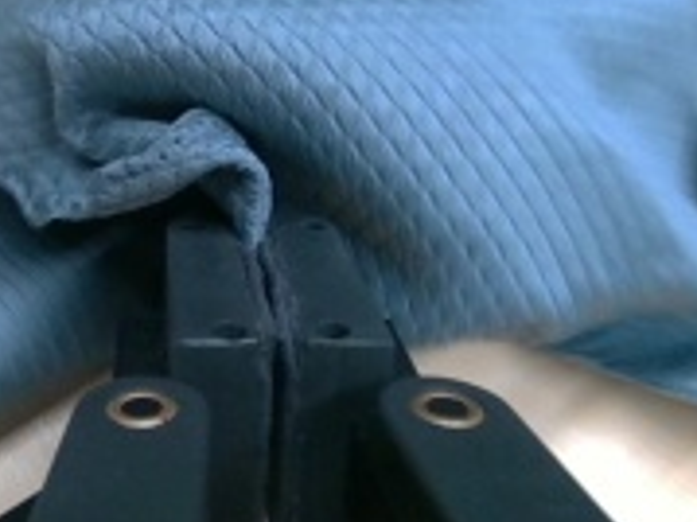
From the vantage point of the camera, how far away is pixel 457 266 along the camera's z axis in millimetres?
99

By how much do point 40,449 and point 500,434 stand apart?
0.169 feet

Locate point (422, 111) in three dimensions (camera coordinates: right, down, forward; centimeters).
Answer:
(0.8, -1.7, 9.7)

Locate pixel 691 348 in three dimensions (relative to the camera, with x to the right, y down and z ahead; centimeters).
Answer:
(4.4, 1.1, 12.5)

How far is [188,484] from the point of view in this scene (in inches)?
2.43

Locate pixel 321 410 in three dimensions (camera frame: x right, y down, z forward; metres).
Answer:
(-0.003, 0.014, 0.079)

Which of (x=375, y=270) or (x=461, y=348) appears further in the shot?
(x=461, y=348)

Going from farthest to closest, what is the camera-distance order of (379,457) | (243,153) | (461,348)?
(461,348), (243,153), (379,457)

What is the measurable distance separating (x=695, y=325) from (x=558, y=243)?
2.9 cm

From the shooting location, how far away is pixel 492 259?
0.099 m

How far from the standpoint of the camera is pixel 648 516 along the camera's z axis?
5.31 inches

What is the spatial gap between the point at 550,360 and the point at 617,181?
4.3 cm

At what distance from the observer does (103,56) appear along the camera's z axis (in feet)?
0.297

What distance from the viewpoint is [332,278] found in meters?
0.089

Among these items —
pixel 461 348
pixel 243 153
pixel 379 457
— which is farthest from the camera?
pixel 461 348

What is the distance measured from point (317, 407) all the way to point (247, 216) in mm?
27

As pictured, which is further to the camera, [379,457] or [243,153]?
[243,153]

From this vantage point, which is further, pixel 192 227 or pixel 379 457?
pixel 192 227

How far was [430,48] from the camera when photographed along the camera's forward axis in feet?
0.326

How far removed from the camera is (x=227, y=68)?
0.092 meters

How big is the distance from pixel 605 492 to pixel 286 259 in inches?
2.71

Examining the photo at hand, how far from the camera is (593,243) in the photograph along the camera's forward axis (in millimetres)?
102

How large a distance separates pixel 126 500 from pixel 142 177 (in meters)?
0.042
